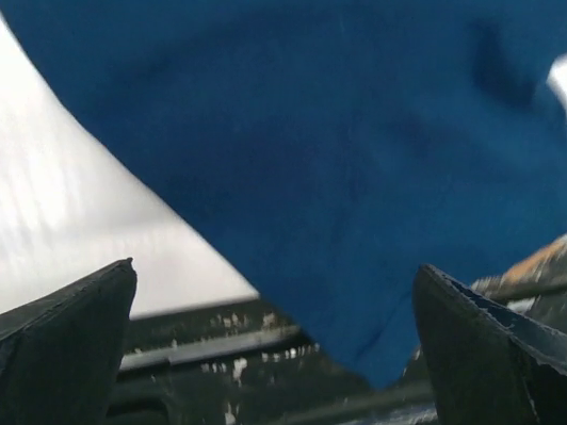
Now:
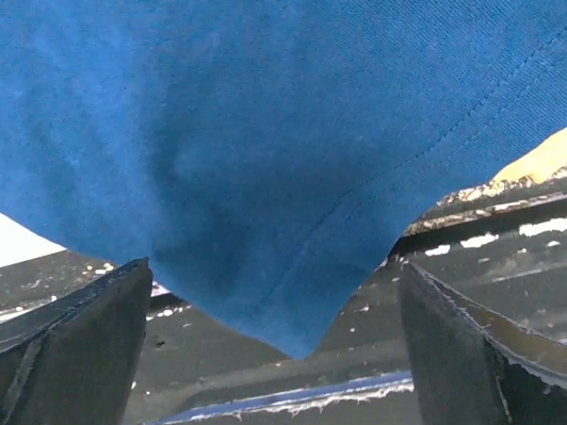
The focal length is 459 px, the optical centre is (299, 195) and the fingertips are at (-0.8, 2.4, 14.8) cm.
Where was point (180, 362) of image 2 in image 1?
[277, 399]
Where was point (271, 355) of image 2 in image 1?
[351, 390]
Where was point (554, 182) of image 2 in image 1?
[521, 281]
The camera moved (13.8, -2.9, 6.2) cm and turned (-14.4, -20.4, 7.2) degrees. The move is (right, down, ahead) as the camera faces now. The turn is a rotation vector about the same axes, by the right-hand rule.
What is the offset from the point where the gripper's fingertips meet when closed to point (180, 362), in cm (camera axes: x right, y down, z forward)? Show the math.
Same point in image 1: (277, 399)
Lens distortion: small
Without the rotation = (277, 399) rotated by (14.4, 20.4, -7.2) degrees = (459, 270)
Shift in x = 459 - 180 = 279 px
Pixels from centre = 459 - 299 = 160 px
Depth = (focal length * move right - pixels from centre * move ahead) / shift = (459 * 13.8 - 160 * 6.2) / 279 = (6334.2 - 992) / 279 = 5342.2 / 279 = 19.1 cm
Right of the camera = (x - centre x) * depth / focal length = (180 - 299) * 19.1 / 459 = -5.0 cm
Down from the camera = (y - centre y) * depth / focal length = (362 - 195) * 19.1 / 459 = 6.9 cm
Offset = (right, down, depth) - fingertips = (-5.0, 6.9, 19.1) - (-0.8, 2.4, 14.8) = (-4.2, 4.5, 4.3) cm
Would closing now pinch that exact spot? no
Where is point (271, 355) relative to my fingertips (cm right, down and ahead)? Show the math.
Same point in image 1: (351, 390)
Lens distortion: small
Without the rotation = (351, 390) rotated by (14.4, 20.4, -7.2) degrees = (540, 259)
Shift in x = 540 - 271 = 269 px
Pixels from centre = 540 - 299 = 241 px
Depth = (focal length * move right - pixels from centre * move ahead) / shift = (459 * 13.8 - 241 * 6.2) / 269 = (6334.2 - 1494.2) / 269 = 4840 / 269 = 18.0 cm
Right of the camera = (x - centre x) * depth / focal length = (271 - 299) * 18.0 / 459 = -1.1 cm
Down from the camera = (y - centre y) * depth / focal length = (355 - 195) * 18.0 / 459 = 6.3 cm
Offset = (right, down, depth) - fingertips = (-1.1, 6.3, 18.0) - (-0.8, 2.4, 14.8) = (-0.3, 3.9, 3.2) cm
Would closing now pinch that exact spot? no
